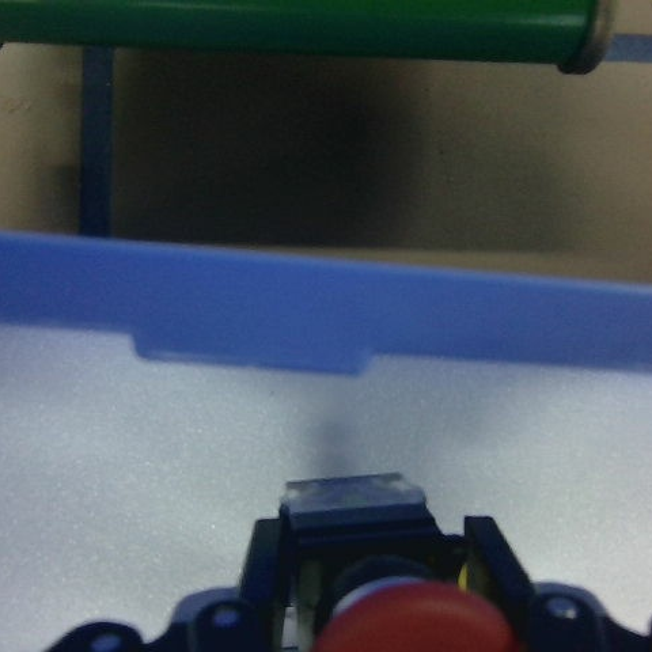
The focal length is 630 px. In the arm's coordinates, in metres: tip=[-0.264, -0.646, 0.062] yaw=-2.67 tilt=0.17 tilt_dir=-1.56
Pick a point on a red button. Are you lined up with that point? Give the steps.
Red button: at (410, 614)
Where the gripper would land: (372, 553)
Gap right in the picture ≈ 0.002 m
Gap up in the picture ≈ 0.001 m
Picture right, in the arm's axes = (cos(yaw), sin(yaw)) = (cos(-2.67), sin(-2.67)) = (-0.891, -0.454)
Picture up, in the arm's axes = (-sin(yaw), cos(yaw)) = (0.454, -0.891)
Move = gap right · picture right + gap up · picture up = 0.002 · (-0.891, -0.454) + 0.001 · (0.454, -0.891) = (-0.001, -0.002) m
New position = tip + move = (-0.264, -0.646) + (-0.001, -0.002) = (-0.265, -0.648) m
Length of the move = √((-0.001)² + (-0.002)²) = 0.002 m
Lined up (within 0.02 m)? 0.002 < 0.02, so yes
